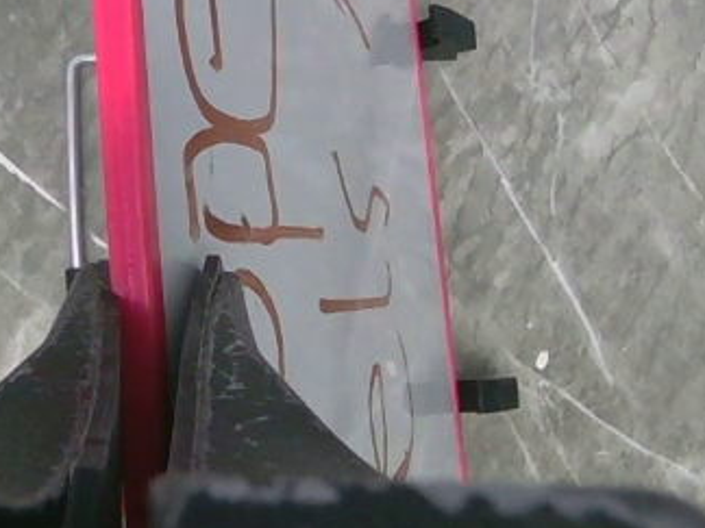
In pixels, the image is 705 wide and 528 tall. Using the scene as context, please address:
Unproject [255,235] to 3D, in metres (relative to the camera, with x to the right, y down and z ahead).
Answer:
(-0.018, -0.005, 0.170)

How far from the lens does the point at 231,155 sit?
0.528 feet

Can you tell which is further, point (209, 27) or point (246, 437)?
point (209, 27)

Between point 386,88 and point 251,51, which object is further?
point 386,88

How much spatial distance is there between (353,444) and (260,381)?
0.424 feet

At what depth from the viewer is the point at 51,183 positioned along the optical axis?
37.7 cm

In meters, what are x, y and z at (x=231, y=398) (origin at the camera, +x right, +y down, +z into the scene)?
(-0.012, 0.013, 0.093)

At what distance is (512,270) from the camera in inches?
16.72

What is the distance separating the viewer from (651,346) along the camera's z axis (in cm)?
43.9

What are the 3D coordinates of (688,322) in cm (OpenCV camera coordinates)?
(14.5, 2.5, 44.4)

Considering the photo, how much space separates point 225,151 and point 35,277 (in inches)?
9.57

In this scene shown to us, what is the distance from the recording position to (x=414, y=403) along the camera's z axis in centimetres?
30.5

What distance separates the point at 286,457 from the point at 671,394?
0.389 metres

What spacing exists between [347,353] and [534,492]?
193 mm

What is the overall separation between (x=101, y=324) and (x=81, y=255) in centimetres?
27.9

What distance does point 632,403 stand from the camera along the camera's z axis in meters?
0.435

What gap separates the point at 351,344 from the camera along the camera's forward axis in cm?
23.3

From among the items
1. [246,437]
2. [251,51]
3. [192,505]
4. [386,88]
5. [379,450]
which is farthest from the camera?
[386,88]

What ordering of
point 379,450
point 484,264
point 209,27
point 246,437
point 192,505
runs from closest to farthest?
point 192,505
point 246,437
point 209,27
point 379,450
point 484,264

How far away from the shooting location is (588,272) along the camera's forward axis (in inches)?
17.07

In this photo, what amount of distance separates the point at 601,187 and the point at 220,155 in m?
0.311

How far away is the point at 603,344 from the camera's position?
433 millimetres
